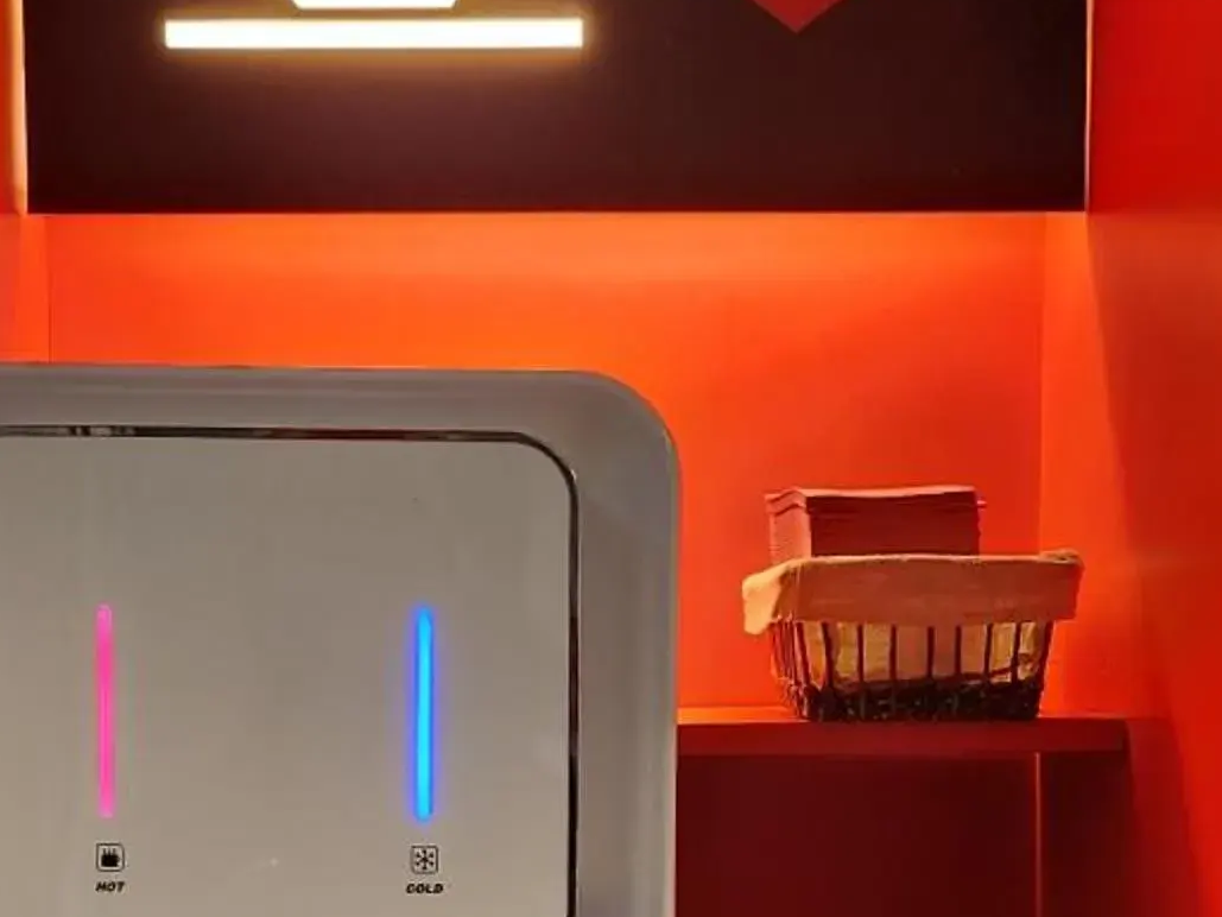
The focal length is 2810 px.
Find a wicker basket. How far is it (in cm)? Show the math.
Position in the image: (913, 632)
Endpoints: (753, 628), (1067, 618)
Span in the image = √((1067 - 753)² + (628 - 618)²) = 314 px
Actual span ≈ 14.5 cm
Depth = focal length × actual span / span in the image = 2810 × 14.5 / 314 = 129.8 cm
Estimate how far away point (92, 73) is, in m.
1.338
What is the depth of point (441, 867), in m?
0.942
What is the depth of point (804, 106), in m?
1.344
